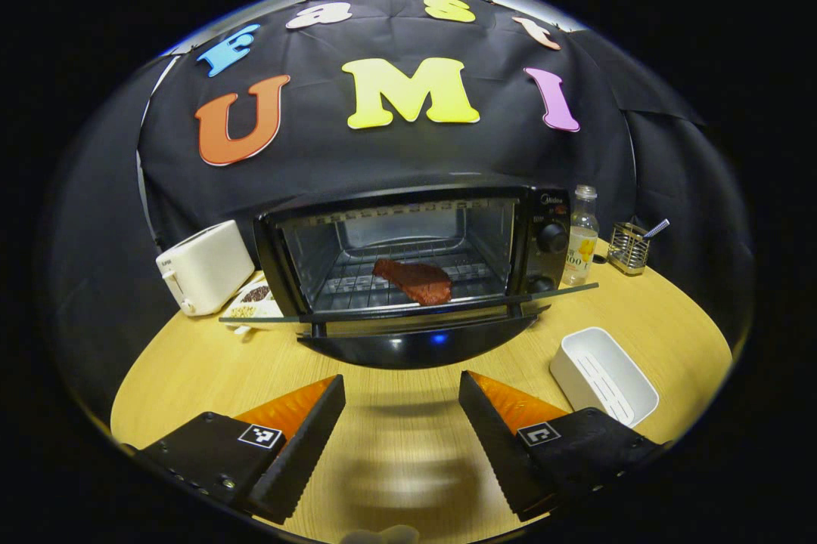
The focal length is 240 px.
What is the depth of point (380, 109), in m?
0.44
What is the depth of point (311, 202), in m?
0.21
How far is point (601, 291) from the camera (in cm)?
31.5
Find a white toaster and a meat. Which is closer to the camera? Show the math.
White toaster: at (206, 267), depth ≈ 34.2 cm
Meat: at (421, 280), depth ≈ 29.0 cm
Compare the depths: 29.0 < 34.2
Closer to the camera: meat
